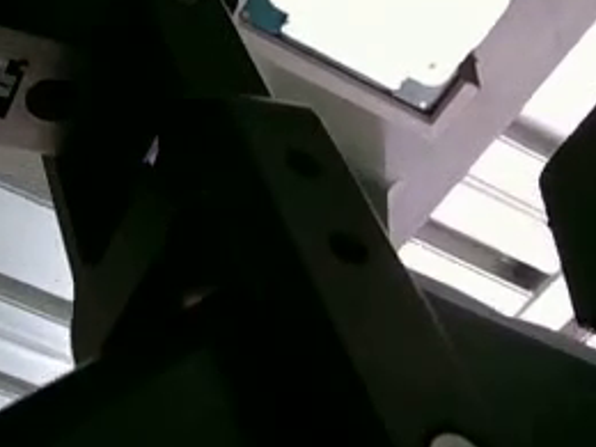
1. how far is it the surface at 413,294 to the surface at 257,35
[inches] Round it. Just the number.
5
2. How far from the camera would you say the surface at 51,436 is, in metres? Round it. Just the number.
0.07
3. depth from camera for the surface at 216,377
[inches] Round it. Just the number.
3
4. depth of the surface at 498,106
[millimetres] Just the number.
207
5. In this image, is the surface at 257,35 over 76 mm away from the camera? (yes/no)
yes
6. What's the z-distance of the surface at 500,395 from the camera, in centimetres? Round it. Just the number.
8
